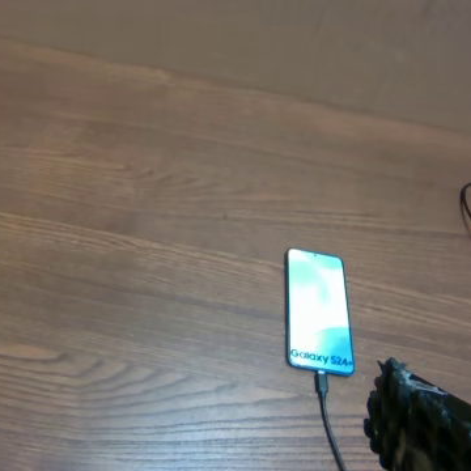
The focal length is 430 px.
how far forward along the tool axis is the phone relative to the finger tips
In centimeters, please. 31.9 cm
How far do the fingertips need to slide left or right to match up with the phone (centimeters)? right by 16.5 cm
